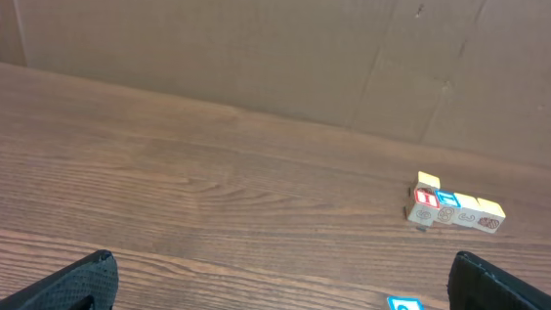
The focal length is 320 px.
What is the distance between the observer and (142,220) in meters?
0.323

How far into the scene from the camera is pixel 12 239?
0.908 ft

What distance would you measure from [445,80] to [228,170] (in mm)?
437

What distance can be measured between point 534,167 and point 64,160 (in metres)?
0.813

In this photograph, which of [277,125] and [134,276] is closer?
[134,276]

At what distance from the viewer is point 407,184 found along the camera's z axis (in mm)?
481

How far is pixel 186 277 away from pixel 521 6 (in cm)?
64.3

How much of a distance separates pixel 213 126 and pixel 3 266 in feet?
1.080

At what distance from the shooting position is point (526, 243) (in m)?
0.403

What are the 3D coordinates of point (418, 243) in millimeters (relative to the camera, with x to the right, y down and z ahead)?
(168, 103, 369)

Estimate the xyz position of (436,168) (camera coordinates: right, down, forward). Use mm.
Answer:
(279, 24, 546)

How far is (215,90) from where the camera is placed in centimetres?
61.4

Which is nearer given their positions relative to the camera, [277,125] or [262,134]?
[262,134]

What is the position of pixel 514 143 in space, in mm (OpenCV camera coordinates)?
(485, -24, 634)

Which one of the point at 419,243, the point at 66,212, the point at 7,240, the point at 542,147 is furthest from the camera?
the point at 542,147

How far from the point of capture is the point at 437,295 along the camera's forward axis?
1.003ft

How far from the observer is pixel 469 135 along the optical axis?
24.79 inches

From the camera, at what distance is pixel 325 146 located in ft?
1.784

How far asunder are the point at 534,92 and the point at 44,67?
0.940 m

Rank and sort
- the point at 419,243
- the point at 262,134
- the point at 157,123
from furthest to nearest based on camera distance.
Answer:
the point at 262,134 > the point at 157,123 > the point at 419,243

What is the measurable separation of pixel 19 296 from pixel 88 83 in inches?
24.40

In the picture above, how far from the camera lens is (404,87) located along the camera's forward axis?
23.17 inches

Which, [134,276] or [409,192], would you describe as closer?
[134,276]
